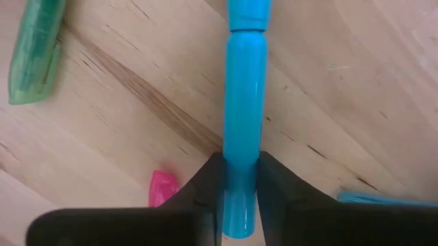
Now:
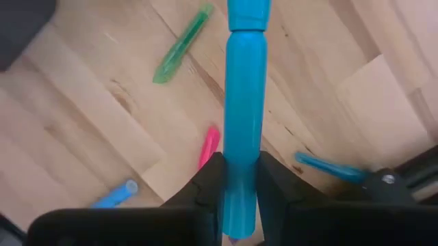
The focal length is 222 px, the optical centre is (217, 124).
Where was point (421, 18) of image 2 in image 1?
out of view
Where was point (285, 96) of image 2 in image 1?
[295, 81]
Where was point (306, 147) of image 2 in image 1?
[359, 178]
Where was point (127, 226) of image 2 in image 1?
on the gripper
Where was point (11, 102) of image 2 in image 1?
out of view
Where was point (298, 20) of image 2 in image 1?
out of view
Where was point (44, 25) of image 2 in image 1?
out of view
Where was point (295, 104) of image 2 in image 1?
[321, 93]
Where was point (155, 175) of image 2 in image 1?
out of view
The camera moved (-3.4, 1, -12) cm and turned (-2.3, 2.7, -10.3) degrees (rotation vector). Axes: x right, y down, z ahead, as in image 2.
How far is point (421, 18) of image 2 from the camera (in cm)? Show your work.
Same point in image 1: out of view, so can't triangulate
Depth by eye ≈ 19.3 cm
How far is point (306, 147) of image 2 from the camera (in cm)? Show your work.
Same point in image 1: (359, 178)
Lens distortion: small
Corrected for the turn = (359, 178) rotated by (2.3, -2.7, 10.3) degrees = (333, 190)
Shift in y = 190 - 147 = 43 px
Pixels from centre = 190 - 124 = 66 px
Depth = (focal length · move down - pixels from centre · move ahead) / shift = (222 · 1 - 66 · (-12)) / 43 = (222 - (-792)) / 43 = 1014 / 43 = 23.6 cm
